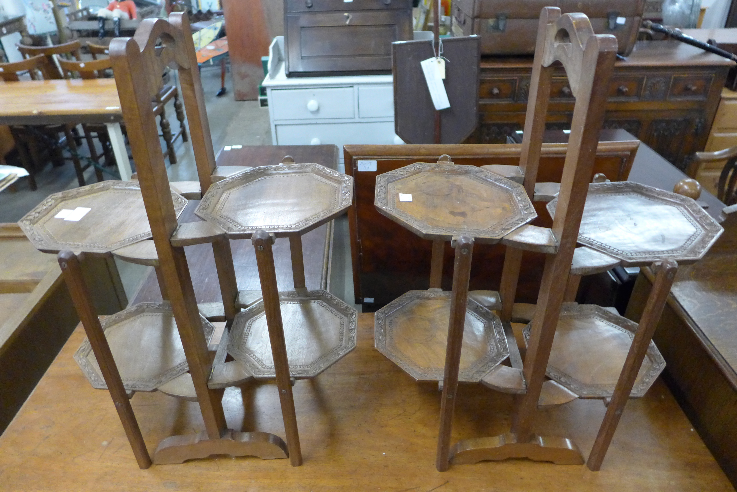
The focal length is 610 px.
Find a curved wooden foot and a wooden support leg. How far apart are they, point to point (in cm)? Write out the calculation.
Curved wooden foot: at (220, 446), depth ≈ 132.2 cm
Wooden support leg: at (278, 339), depth ≈ 116.3 cm
Difference in the image plane ≈ 29.6 cm
Depth difference = 132.2 - 116.3 = 15.9 cm
Straight-line distance = sqrt(difference in the image plane^2 + depth difference^2) = sqrt(29.6^2 + 15.9^2) = 33.6 cm
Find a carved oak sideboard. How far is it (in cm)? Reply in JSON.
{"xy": [633, 105], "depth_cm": 266.0}
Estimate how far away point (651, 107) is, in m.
2.67
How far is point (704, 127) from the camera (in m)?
2.72
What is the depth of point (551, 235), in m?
1.09
